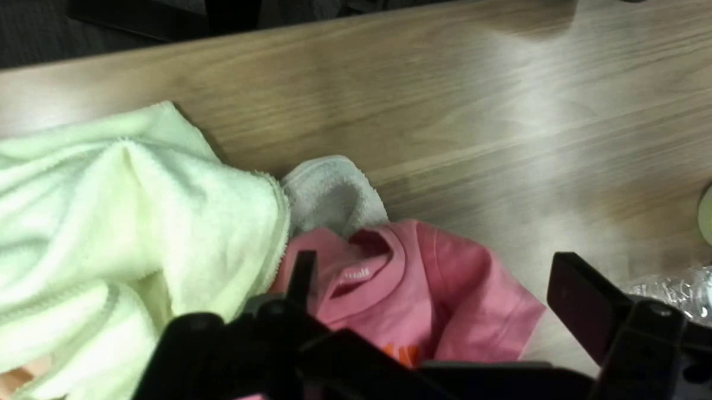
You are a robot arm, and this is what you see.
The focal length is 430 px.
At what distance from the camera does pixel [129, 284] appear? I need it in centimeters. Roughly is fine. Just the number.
21
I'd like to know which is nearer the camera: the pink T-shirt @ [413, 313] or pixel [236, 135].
pink T-shirt @ [413, 313]
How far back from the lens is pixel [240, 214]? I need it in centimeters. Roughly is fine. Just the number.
23
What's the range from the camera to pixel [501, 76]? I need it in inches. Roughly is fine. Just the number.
13
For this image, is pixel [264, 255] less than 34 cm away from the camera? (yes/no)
yes
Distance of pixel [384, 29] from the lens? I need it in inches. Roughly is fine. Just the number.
12
